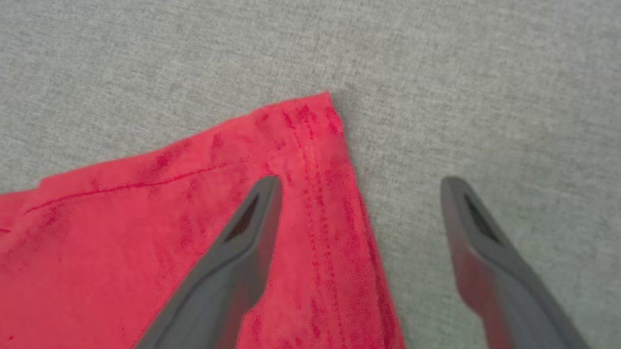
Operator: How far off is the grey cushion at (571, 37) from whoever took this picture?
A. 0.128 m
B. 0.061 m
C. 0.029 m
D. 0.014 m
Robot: A
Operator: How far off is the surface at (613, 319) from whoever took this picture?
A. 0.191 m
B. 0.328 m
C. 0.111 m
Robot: C
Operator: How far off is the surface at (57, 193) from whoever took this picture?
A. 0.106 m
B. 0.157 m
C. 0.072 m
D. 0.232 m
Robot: B
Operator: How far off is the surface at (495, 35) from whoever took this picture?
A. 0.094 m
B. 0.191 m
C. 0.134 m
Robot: C
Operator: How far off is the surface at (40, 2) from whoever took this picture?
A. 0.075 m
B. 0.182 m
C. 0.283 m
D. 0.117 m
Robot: B
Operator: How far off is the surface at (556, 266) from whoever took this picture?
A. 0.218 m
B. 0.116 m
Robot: B
